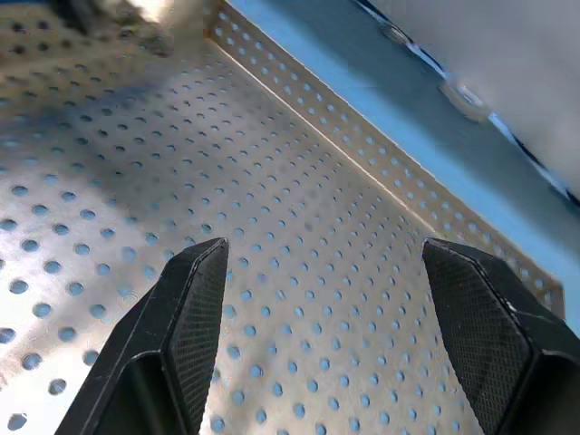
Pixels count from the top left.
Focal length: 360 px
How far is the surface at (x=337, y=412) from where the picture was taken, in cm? The range from the camera to the surface at (x=337, y=412) is 18.4 cm.
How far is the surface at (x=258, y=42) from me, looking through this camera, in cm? The camera sees the surface at (x=258, y=42) at a depth of 31.5 cm.
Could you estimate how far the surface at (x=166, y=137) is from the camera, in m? Along the camera's viewing axis, the surface at (x=166, y=137) is 0.236 m out.
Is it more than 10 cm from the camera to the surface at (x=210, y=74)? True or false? true
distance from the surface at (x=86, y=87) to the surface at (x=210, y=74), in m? The straight-line distance between the surface at (x=86, y=87) and the surface at (x=210, y=74) is 0.103 m.
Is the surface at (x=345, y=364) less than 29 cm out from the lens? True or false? true
